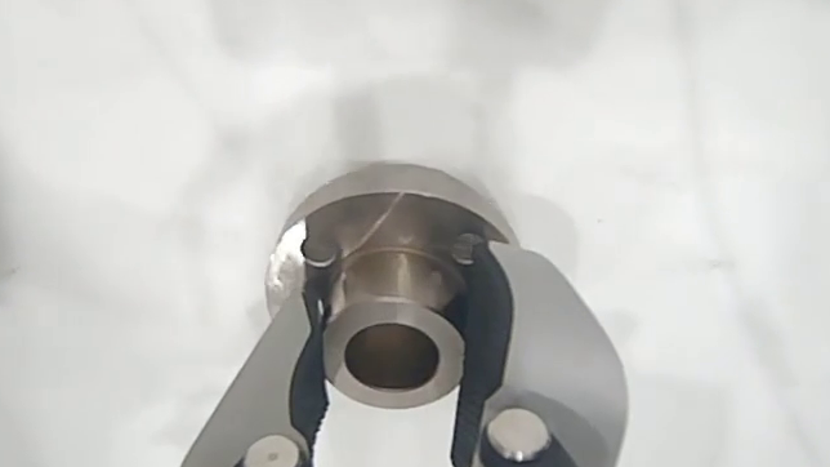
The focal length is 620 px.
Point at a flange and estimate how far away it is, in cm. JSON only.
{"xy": [392, 228], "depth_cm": 12.2}
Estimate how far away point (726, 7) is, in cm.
10.0
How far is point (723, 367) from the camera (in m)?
0.150
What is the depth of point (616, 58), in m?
0.107
